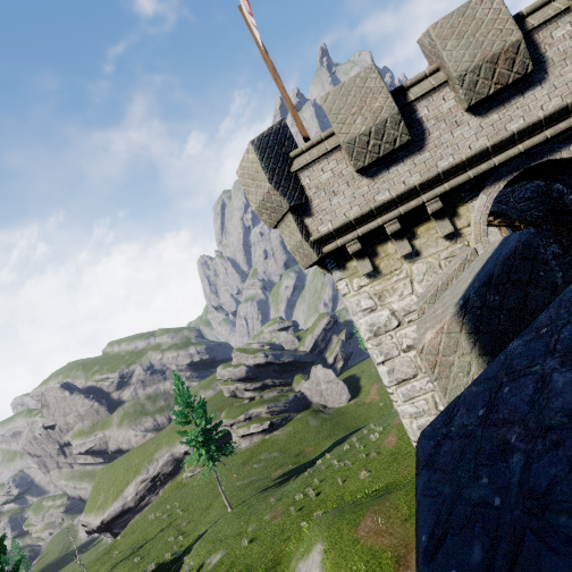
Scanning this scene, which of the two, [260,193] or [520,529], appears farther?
[260,193]

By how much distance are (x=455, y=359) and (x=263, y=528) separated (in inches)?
1278

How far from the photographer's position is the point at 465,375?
2.91 meters

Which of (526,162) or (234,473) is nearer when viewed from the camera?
(526,162)

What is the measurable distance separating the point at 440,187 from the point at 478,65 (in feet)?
7.87

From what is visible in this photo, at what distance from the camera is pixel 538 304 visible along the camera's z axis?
106 inches

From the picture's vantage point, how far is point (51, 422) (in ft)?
279

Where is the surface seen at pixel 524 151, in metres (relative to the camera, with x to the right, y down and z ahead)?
(4.95, -2.79, 7.06)

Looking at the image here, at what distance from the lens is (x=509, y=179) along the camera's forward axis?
24.4 feet

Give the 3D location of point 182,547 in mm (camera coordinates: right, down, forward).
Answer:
(-10439, 26765, 38947)

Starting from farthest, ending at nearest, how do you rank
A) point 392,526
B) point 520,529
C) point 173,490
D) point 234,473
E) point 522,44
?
1. point 173,490
2. point 234,473
3. point 392,526
4. point 522,44
5. point 520,529

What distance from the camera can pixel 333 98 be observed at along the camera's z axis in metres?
7.75

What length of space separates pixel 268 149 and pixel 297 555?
23.9 metres

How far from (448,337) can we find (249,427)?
64078 mm

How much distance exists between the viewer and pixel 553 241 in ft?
45.5

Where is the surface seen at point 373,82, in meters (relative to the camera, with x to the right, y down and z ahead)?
(1.88, -4.31, 7.43)

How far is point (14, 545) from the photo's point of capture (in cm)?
7190

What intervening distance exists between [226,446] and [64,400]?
60232 mm

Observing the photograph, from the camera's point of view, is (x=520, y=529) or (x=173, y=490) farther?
(x=173, y=490)

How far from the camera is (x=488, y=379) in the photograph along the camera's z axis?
1265mm

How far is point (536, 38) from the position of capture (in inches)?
267

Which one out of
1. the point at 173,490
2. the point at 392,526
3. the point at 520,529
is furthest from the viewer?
the point at 173,490

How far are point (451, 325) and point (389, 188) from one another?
569 cm
